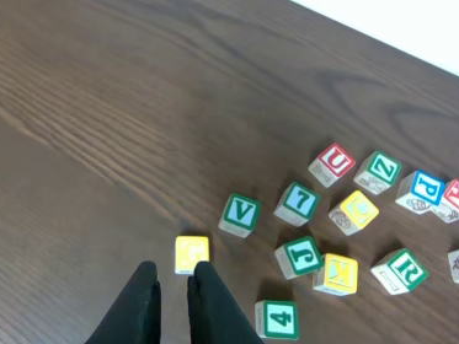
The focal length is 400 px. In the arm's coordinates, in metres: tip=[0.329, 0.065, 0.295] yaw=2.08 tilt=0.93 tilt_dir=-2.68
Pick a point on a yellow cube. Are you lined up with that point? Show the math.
Yellow cube: at (191, 246)
Going straight down, the gripper lands at: (146, 329)
Gap right in the picture ~ 0.038 m
Gap up in the picture ~ 0.070 m
Picture right, in the arm's axes = (cos(yaw), sin(yaw)) = (cos(2.08), sin(2.08)) = (-0.487, 0.873)
Picture up, in the arm's axes = (-sin(yaw), cos(yaw)) = (-0.873, -0.487)
Move = gap right * picture right + gap up * picture up = 0.038 * (-0.487, 0.873) + 0.070 * (-0.873, -0.487) = (-0.080, -0.001) m
Goal = tip + move = (0.329, 0.065) + (-0.080, -0.001) = (0.249, 0.064) m
Length of the move = sqrt((-0.080)**2 + (-0.001)**2) = 0.080 m
Lined up (within 0.02 m)? 0.080 >= 0.02, so no
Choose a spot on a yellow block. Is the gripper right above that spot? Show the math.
Yellow block: at (358, 208)
Going straight down, the gripper lands at: (146, 329)
Gap right in the picture ~ 0.206 m
Gap up in the picture ~ 0.110 m
Picture right, in the arm's axes = (cos(yaw), sin(yaw)) = (cos(2.08), sin(2.08)) = (-0.487, 0.873)
Picture up, in the arm's axes = (-sin(yaw), cos(yaw)) = (-0.873, -0.487)
Move = gap right * picture right + gap up * picture up = 0.206 * (-0.487, 0.873) + 0.110 * (-0.873, -0.487) = (-0.196, 0.126) m
Goal = tip + move = (0.329, 0.065) + (-0.196, 0.126) = (0.133, 0.191) m
Length of the move = sqrt((-0.196)**2 + 0.126**2) = 0.233 m
Lined up (within 0.02 m)? 0.233 >= 0.02, so no
